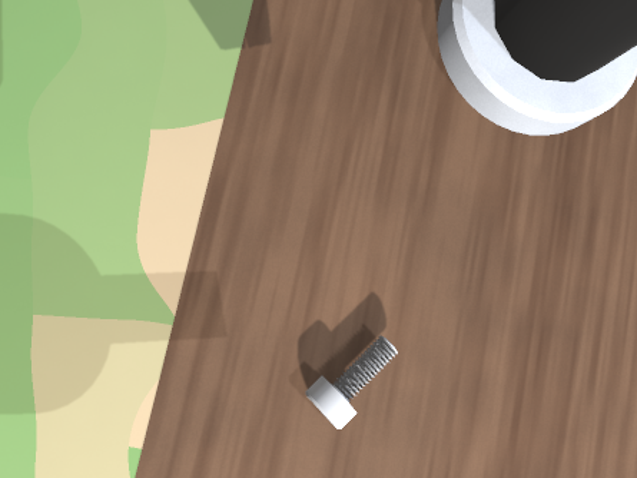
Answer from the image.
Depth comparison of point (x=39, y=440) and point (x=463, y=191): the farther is point (x=463, y=191).
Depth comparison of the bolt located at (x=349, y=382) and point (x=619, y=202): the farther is point (x=619, y=202).
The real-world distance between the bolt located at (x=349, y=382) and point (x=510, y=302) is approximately 8.0 cm.
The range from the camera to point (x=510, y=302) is 23.4 cm.
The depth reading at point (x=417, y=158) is 23.6 cm.
